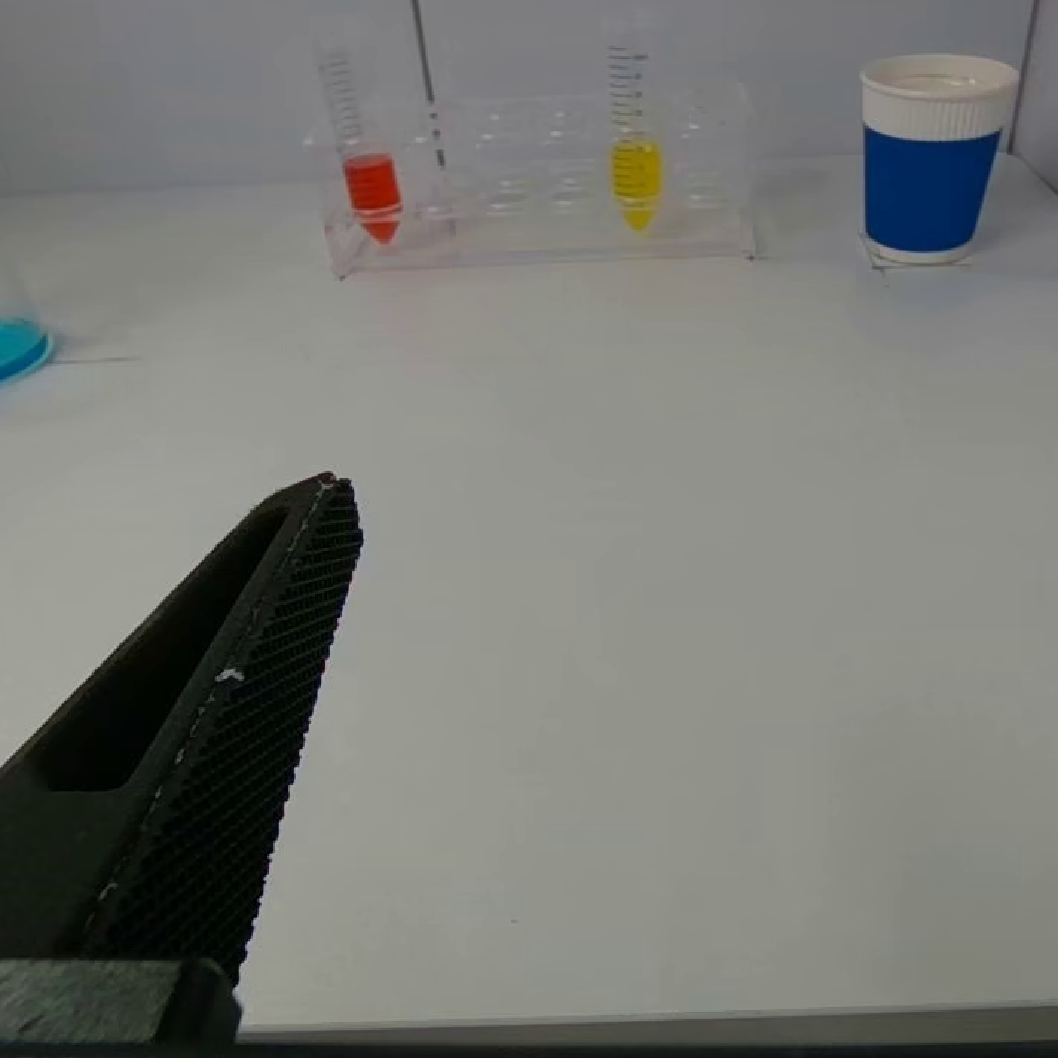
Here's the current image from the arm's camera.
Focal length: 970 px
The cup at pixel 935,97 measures 0.06 m across.
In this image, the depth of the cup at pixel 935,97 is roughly 0.46 m.
